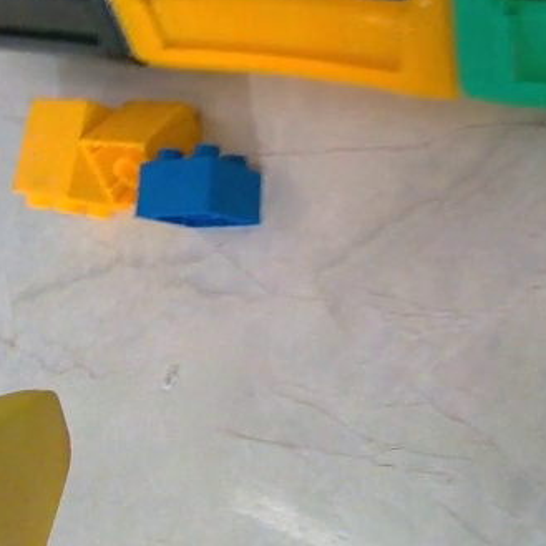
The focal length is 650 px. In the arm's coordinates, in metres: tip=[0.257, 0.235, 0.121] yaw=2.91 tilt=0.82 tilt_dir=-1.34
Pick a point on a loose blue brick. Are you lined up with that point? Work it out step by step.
Loose blue brick: at (198, 190)
Where the gripper would land if it went straight down: (503, 382)
Error right in the image: about -0.087 m
Error up in the image: about 0.061 m
Image right, in the arm's axes = (cos(yaw), sin(yaw)) = (cos(2.91), sin(2.91)) = (-0.973, 0.230)
Image up, in the arm's axes = (-sin(yaw), cos(yaw)) = (-0.230, -0.973)
Move = error right * image right + error up * image up = -0.087 * (-0.973, 0.230) + 0.061 * (-0.230, -0.973) = (0.071, -0.079) m
Goal = tip + move = (0.257, 0.235) + (0.071, -0.079) = (0.328, 0.156) m
Distance to move = sqrt(0.071^2 + (-0.079)^2) = 0.106 m
Lined up (within 0.02 m)? 0.106 >= 0.02, so no
